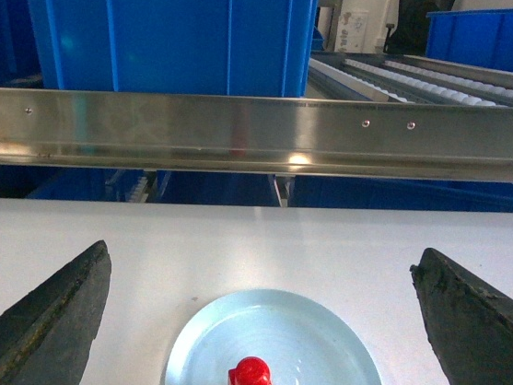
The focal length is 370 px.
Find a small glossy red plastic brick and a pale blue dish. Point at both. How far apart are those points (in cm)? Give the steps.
Small glossy red plastic brick: at (252, 371), depth ≈ 28.7 cm
Pale blue dish: at (308, 347), depth ≈ 35.3 cm
Difference in the image plane ≈ 5.9 cm
Depth difference = 35.3 - 28.7 = 6.6 cm
Straight-line distance = √(difference in the image plane² + depth difference²) = √(5.9² + 6.6²) = 8.9 cm
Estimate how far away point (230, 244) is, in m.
0.489
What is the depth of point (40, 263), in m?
0.443
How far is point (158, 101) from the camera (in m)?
0.439
